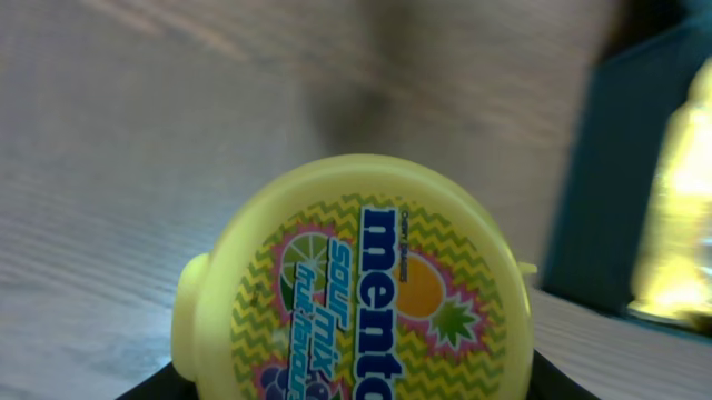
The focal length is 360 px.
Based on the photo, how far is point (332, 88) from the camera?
258 millimetres

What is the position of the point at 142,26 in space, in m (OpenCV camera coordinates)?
(-0.144, -0.117, 0.239)

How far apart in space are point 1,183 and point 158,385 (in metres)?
0.258

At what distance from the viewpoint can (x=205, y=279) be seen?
0.217 feet

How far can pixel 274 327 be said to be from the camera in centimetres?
6.3

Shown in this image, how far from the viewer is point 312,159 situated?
255 mm

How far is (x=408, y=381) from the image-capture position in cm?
6.0

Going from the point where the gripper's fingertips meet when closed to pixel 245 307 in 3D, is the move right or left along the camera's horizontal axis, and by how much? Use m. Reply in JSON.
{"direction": "left", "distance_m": 0.019}

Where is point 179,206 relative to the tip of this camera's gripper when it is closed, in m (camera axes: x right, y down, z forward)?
(-0.119, -0.030, 0.146)

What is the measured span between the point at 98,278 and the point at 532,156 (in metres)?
0.320

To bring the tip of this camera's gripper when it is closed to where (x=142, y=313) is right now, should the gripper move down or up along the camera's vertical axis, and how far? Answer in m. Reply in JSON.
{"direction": "down", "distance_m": 0.041}

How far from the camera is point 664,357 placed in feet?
0.973

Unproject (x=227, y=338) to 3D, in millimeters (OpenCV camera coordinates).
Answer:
(-23, 24, 63)

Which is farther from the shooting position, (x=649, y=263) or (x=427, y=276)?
(x=649, y=263)

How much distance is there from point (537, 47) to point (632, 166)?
0.391ft

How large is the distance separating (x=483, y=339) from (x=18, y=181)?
11.44 inches

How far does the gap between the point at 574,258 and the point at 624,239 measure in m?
0.039

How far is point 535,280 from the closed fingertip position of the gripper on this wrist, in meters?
0.232

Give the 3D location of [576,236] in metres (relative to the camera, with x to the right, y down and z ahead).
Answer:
(0.153, 0.025, 0.251)

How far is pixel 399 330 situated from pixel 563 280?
237mm

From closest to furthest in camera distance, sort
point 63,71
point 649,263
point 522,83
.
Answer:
1. point 649,263
2. point 63,71
3. point 522,83

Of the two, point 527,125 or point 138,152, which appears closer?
point 138,152

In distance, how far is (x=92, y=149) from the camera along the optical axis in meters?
0.233

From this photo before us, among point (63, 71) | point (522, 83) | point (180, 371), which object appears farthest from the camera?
point (522, 83)

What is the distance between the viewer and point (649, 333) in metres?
0.295

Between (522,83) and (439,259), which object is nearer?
(439,259)

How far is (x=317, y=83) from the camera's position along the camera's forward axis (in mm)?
256
